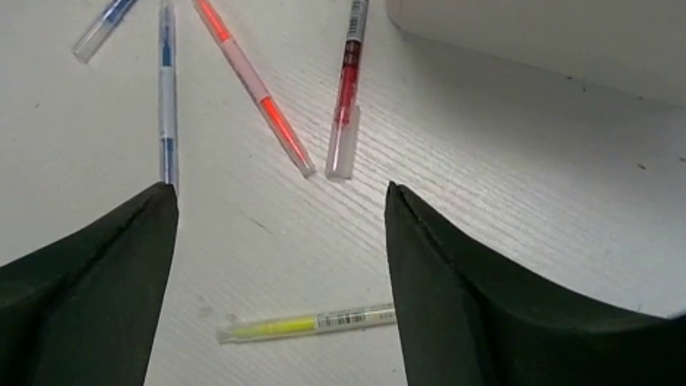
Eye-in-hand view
Prompt: For someone opposite the camera, to bring the blue pen located at [110, 16] closer to the red pen located at [341, 154], should I say move it to your left or right?
Response: Left

Prompt: Hauling the blue pen located at [110, 16] over to the red pen located at [341, 154], which side of the blue pen located at [110, 16] is the leading side, left or right?
Response: Right

Prompt: If you cropped rows off the top of the photo one at a time, which of the yellow pen located at [367, 316] or the red pen located at [341, 154] would disappear first?
Response: The red pen

Prompt: Taking the top-left corner as the origin, which would have the minimum y pixel coordinate, the yellow pen located at [367, 316] or the red pen located at [341, 154]?
Response: The red pen

